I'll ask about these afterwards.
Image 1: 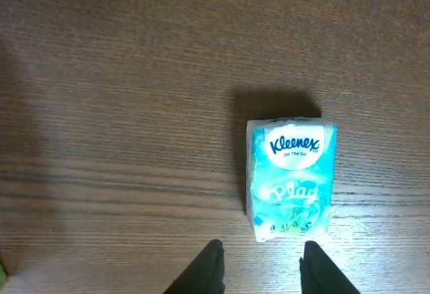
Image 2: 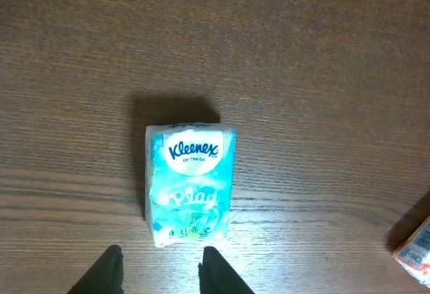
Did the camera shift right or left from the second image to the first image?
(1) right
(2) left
(2)
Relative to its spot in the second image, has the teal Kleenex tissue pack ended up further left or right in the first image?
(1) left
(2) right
(2)
